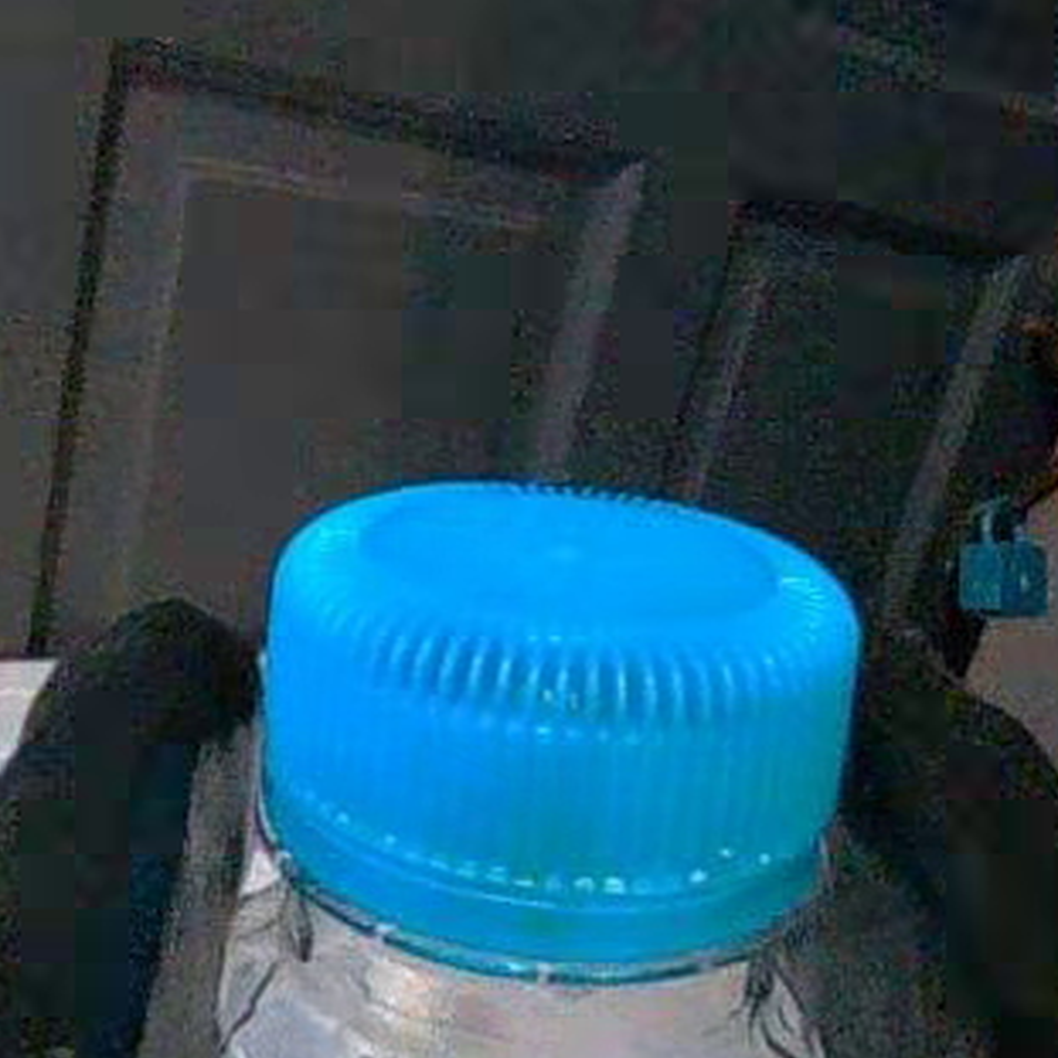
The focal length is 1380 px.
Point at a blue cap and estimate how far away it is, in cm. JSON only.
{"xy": [556, 709], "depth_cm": 6.4}
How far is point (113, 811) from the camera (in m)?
0.066
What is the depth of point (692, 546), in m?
0.075
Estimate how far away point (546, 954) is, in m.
0.067
